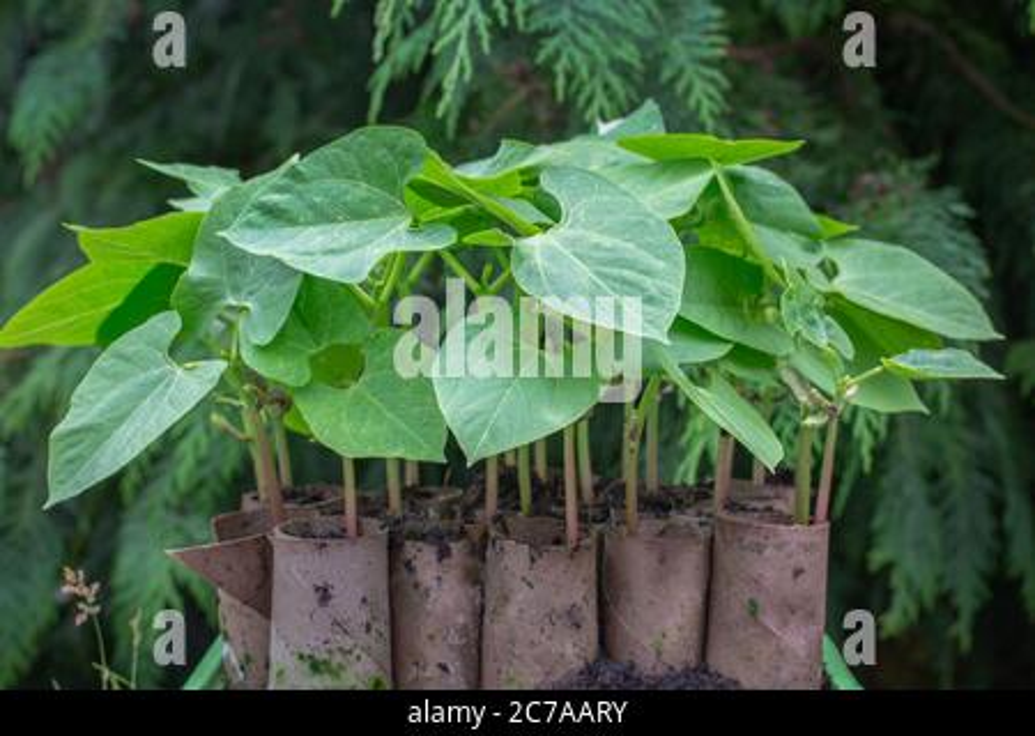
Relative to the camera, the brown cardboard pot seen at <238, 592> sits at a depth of 71.8 cm.
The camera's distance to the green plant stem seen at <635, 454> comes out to 70.0 cm.
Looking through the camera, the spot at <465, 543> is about 70.7 cm away.
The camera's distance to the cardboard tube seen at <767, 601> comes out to 69.8 cm.
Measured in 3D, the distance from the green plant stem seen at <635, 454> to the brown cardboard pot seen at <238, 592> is 15.6 cm.
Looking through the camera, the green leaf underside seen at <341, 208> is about 65.9 cm away.
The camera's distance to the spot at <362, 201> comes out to 66.2 cm.
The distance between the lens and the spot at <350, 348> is 69.5 cm.
